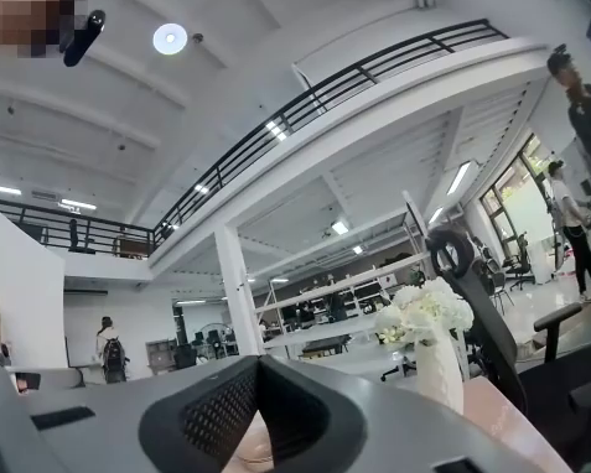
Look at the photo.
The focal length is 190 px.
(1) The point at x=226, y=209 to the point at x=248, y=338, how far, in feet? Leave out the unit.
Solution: 5.5
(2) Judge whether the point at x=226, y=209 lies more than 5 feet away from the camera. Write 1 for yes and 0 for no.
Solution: 1
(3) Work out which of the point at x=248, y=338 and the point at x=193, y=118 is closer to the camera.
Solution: point at x=248, y=338
